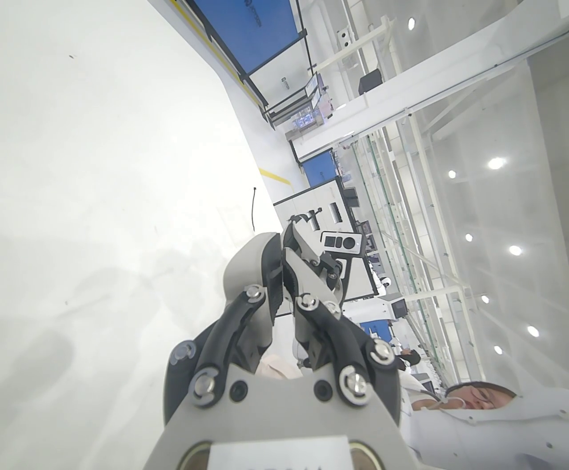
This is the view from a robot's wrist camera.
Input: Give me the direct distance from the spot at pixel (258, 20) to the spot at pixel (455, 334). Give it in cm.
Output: The distance from the spot at pixel (258, 20) to the spot at pixel (455, 334) is 636.9 centimeters.
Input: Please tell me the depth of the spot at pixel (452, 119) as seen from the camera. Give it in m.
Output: The distance between the lens and the spot at pixel (452, 119) is 3.151 meters.
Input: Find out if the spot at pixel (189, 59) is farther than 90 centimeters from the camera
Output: No
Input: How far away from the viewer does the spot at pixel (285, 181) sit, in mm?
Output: The spot at pixel (285, 181) lies at roughly 3018 millimeters from the camera.
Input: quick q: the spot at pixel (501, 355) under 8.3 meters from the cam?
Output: Yes
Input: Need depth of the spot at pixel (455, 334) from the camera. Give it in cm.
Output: The spot at pixel (455, 334) has a depth from the camera of 446.1 centimeters.
